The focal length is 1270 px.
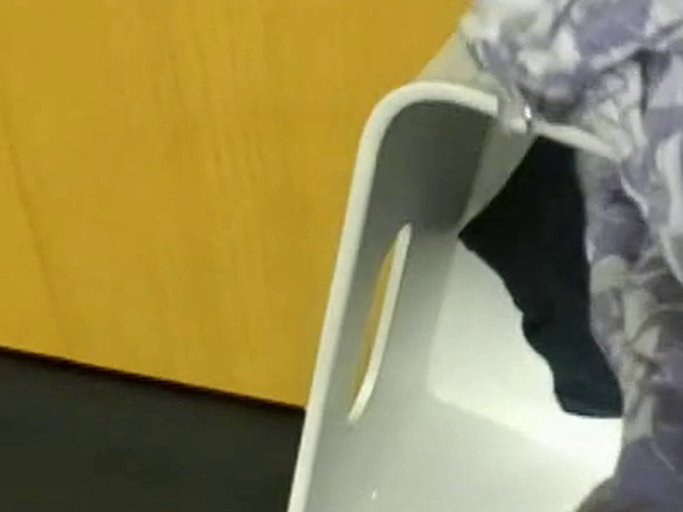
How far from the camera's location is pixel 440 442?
640 millimetres

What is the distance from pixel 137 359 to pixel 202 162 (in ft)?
0.499

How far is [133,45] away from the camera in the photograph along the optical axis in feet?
1.991

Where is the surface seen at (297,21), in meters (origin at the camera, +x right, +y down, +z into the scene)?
(-0.016, -0.099, 0.563)

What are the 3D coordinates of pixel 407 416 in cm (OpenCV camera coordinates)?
(3.3, 7.9, 63.0)

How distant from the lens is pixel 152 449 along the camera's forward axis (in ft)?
2.435

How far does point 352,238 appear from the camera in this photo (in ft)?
1.333

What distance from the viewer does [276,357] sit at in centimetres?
69.0

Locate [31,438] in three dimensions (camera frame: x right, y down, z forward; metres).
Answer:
(-0.172, 0.106, 0.774)

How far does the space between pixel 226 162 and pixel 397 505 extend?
181 millimetres

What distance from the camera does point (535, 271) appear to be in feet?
1.748

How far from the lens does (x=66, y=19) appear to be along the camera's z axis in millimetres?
615

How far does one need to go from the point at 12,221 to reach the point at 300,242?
162 mm

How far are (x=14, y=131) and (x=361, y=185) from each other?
12.54 inches

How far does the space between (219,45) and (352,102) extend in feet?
0.205

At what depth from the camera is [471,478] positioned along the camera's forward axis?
63.0cm

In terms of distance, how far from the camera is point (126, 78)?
2.035 ft

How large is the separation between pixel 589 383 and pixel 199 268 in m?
0.223
